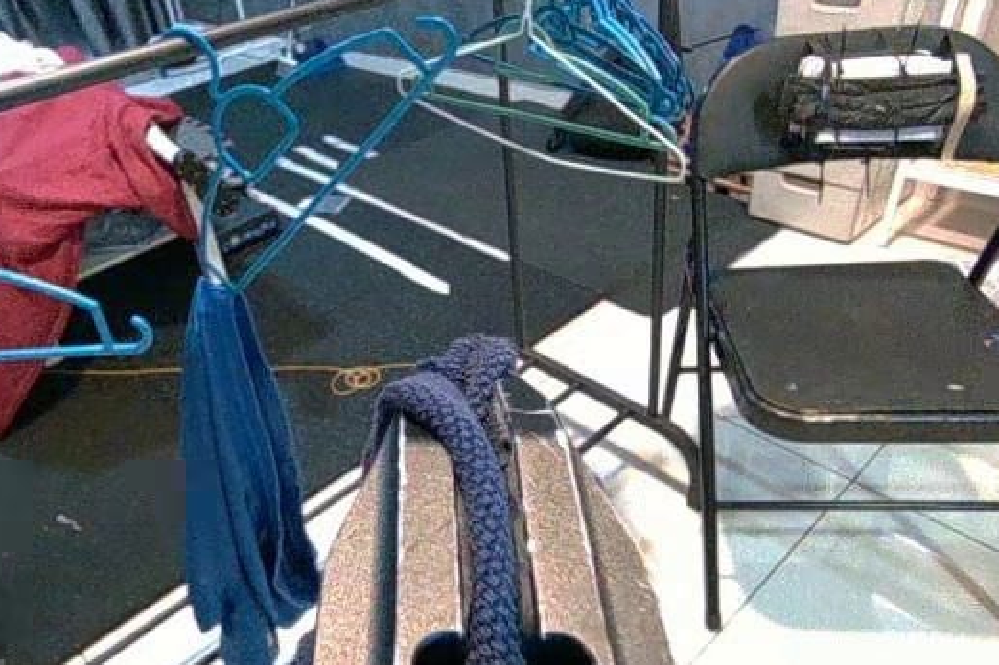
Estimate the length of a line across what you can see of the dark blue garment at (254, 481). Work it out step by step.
Physical span ≈ 11.0 cm
Opposite edges: (186, 492), (296, 475)
Span in the image = √((296 - 186)² + (492 - 475)²) = 111 px
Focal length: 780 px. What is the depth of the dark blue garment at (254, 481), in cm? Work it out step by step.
Depth = focal length × physical span / span in the image = 780 × 11.0 / 111 = 77.3 cm
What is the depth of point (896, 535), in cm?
124.4
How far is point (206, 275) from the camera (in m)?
0.722
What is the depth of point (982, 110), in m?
1.017
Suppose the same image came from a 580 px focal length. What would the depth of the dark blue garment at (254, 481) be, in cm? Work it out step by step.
Depth = focal length × physical span / span in the image = 580 × 11.0 / 111 = 57.5 cm
